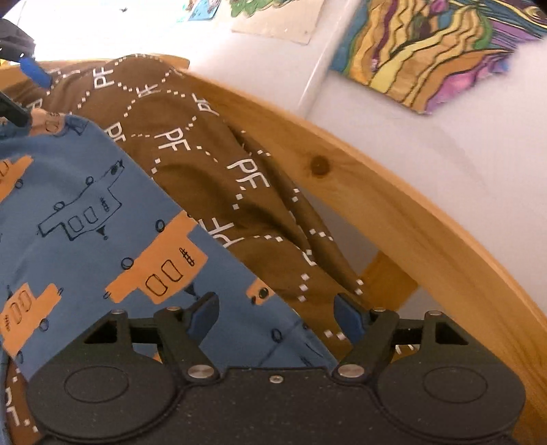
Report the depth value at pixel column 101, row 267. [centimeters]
Around 14.8 centimeters.
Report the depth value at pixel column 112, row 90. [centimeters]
Around 21.3 centimeters.
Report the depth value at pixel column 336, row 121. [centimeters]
Around 26.8 centimeters.
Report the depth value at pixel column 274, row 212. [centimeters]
Around 21.0 centimeters.
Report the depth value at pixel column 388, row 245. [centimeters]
Around 19.3 centimeters.
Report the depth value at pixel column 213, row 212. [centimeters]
Around 20.2 centimeters.
